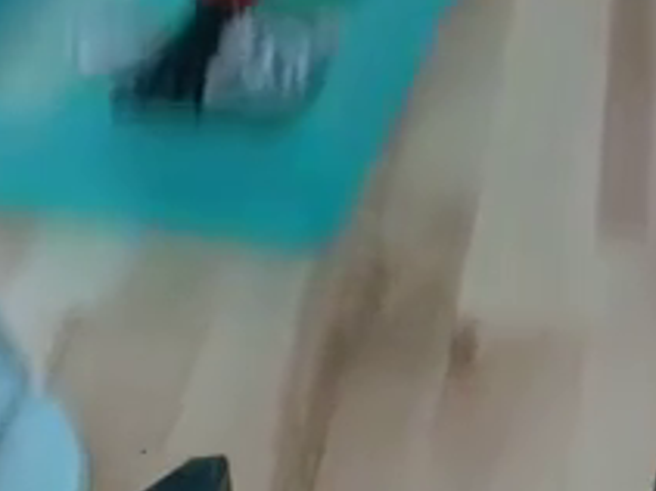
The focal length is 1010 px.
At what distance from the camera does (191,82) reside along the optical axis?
442 millimetres

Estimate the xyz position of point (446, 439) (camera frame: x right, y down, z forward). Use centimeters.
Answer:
(3.7, 6.1, 31.3)

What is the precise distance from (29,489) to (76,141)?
0.126 metres

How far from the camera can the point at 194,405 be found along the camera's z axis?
0.342 metres

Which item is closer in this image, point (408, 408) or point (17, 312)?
point (408, 408)

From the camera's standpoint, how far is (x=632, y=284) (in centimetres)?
34.1

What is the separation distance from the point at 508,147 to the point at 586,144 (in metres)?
0.030

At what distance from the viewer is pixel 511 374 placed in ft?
1.067

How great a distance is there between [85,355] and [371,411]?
112mm

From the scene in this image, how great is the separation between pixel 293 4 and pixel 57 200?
0.504 feet

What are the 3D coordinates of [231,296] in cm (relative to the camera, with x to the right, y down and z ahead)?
(-3.5, 2.0, 37.3)

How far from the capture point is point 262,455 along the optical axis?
32.2 centimetres

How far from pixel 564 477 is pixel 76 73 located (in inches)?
12.15

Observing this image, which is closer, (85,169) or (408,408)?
(408,408)

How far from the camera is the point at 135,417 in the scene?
0.344 metres

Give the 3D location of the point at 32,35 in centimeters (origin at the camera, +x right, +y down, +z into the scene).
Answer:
(-13.8, -9.7, 48.5)

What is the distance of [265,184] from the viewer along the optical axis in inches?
14.12

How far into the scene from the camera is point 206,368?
1.154ft

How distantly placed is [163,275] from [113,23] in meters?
0.176

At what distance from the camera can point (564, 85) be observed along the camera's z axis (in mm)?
418
